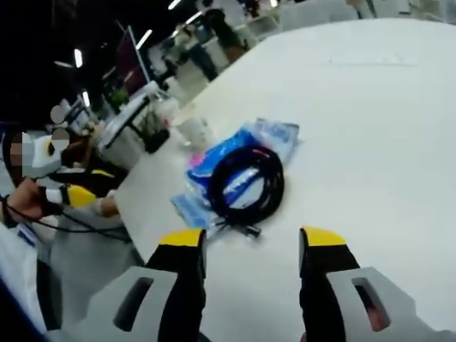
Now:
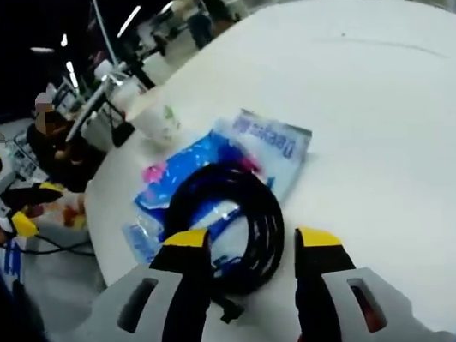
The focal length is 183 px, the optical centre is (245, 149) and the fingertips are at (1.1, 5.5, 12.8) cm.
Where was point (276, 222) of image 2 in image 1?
[280, 175]
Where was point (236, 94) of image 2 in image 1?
[252, 106]
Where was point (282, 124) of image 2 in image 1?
[282, 123]
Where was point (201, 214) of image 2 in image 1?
[232, 179]
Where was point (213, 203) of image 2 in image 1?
[240, 171]
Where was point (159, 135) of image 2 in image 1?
[197, 138]
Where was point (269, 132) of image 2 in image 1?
[274, 129]
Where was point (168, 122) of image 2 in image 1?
[204, 128]
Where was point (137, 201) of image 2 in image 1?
[189, 173]
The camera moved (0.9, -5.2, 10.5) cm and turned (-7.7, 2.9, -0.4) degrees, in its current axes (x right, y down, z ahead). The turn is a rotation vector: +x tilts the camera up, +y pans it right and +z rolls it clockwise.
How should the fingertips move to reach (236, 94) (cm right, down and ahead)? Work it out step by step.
In image 1: (252, 106)
Lens distortion: too large to triangulate
Depth by eye ≈ 27.9 cm
Right of the camera ≈ -1.5 cm
Down from the camera ≈ -8.6 cm
Offset = (right, down, depth) - fingertips = (-1.5, -8.6, 27.9) - (1.1, 5.5, 12.8) = (-2.6, -14.1, 15.1) cm
Would the fingertips close on that exact spot? no
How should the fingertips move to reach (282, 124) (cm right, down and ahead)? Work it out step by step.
In image 1: (282, 123)
Lens distortion: small
Corrected for the turn = (282, 123) rotated by (7.7, -2.9, 0.4) degrees = (274, 98)
Parallax in y = 98 - 124 = -26 px
Pixels from centre = 98 - 149 = -51 px
Depth = (focal length * move down - pixels from centre * move ahead) / parallax = (183 * (-5.2) - (-51) * 10.5) / (-26) = (-951.6 - (-535.5)) / (-26) = -416.1 / (-26) = 16.0 cm
Right of the camera = (x - centre x) * depth / focal length = (282 - 245) * 16.0 / 183 = 3.2 cm
Down from the camera = (y - centre y) * depth / focal length = (124 - 149) * 16.0 / 183 = -2.2 cm
Offset = (right, down, depth) - fingertips = (3.2, -2.2, 16.0) - (1.1, 5.5, 12.8) = (2.1, -7.7, 3.2) cm
Would the fingertips close on that exact spot? no
